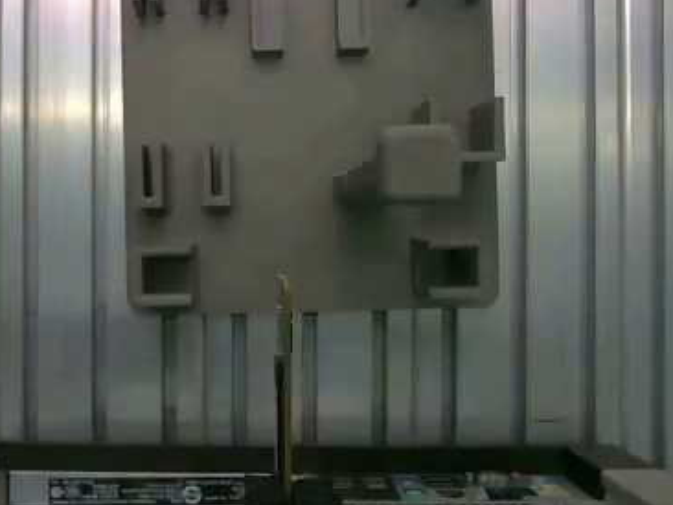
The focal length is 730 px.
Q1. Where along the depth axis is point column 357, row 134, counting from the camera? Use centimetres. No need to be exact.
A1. 41cm

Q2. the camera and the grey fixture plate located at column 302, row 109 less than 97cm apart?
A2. yes

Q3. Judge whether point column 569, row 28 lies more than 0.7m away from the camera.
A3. no

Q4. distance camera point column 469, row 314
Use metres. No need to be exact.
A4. 0.43m

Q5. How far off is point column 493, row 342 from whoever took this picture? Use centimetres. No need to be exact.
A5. 43cm

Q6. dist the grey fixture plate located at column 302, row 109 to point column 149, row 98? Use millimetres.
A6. 85mm

